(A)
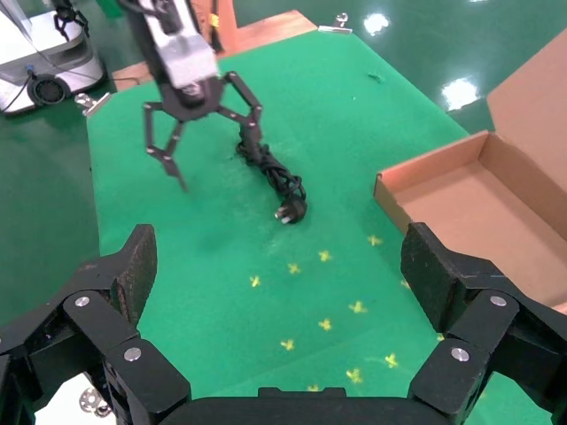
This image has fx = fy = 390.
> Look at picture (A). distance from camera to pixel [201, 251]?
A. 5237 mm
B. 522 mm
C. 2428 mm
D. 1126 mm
B.
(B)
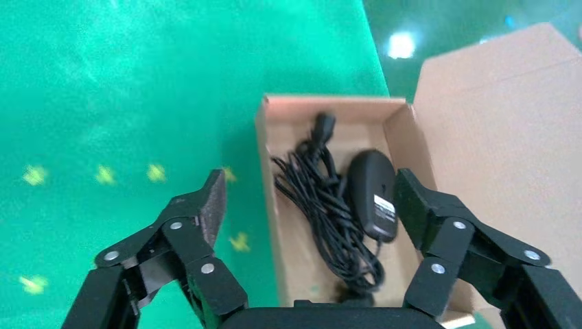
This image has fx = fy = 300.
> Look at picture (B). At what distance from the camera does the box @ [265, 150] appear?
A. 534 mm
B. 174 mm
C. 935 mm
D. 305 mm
D.
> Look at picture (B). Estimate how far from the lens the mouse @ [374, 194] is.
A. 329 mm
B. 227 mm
A.
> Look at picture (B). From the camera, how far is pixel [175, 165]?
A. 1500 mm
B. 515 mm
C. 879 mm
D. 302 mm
D.
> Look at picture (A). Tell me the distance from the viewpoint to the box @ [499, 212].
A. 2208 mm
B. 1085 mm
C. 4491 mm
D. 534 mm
D.
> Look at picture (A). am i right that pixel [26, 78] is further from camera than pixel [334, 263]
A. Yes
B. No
A.
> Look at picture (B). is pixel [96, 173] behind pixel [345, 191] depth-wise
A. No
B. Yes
A.
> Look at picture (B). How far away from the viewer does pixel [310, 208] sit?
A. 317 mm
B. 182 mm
A.
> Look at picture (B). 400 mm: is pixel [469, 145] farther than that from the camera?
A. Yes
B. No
B.
